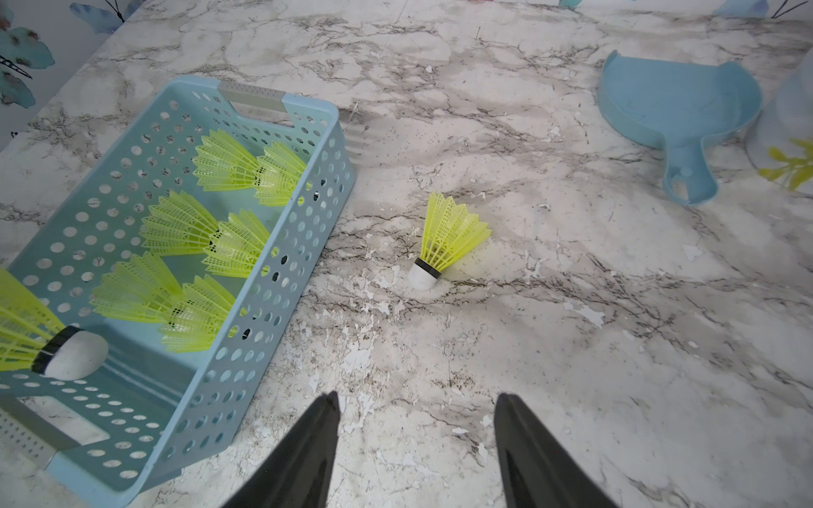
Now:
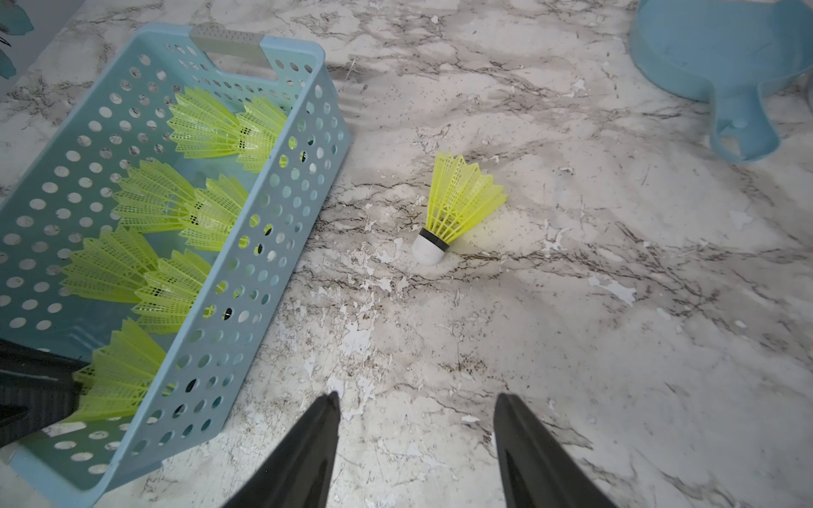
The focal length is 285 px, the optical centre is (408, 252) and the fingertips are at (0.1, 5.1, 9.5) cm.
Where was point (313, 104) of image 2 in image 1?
[327, 152]
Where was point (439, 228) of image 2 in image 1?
[432, 257]
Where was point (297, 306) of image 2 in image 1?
[302, 327]
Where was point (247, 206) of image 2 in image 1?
[271, 241]
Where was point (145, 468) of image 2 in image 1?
[169, 475]
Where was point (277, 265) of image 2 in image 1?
[289, 290]
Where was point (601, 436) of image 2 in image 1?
[575, 445]
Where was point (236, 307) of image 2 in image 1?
[253, 327]
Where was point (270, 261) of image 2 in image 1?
[284, 286]
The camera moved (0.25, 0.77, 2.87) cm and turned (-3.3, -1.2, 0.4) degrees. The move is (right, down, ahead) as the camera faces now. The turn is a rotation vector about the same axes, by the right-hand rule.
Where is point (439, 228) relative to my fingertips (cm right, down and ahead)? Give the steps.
Same point in image 1: (432, 257)
Lens distortion: small, but non-square pixels can throw off triangulation
Depth by eye ~ 21.9 cm
Right of the camera = (x - centre x) * depth / focal length = (439 - 408) * 21.9 / 285 = 2.4 cm
Down from the camera = (y - centre y) * depth / focal length = (228 - 252) * 21.9 / 285 = -1.8 cm
Offset = (right, down, depth) - fingertips = (2.4, -1.8, 21.9) - (0.1, 5.1, 9.5) = (2.3, -6.9, 12.4) cm
Would the fingertips close on that exact spot? no
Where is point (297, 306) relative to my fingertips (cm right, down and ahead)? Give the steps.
Same point in image 1: (302, 327)
Lens distortion: small
Without the rotation = (302, 327) rotated by (3.3, 1.2, -0.4) degrees = (311, 310)
Disparity in x = 311 - 297 = 14 px
Pixels from centre = 311 - 408 = -97 px
Depth = (focal length * move right - pixels from centre * move ahead) / disparity = (285 * 0.25 - (-97) * 2.87) / 14 = (71.25 - (-278.39)) / 14 = 349.64 / 14 = 25.0 cm
Right of the camera ~ -9.7 cm
Down from the camera ~ 4.5 cm
Offset = (right, down, depth) - fingertips = (-9.7, 4.5, 25.0) - (0.1, 5.1, 9.5) = (-9.8, -0.6, 15.5) cm
Would the fingertips close on that exact spot? no
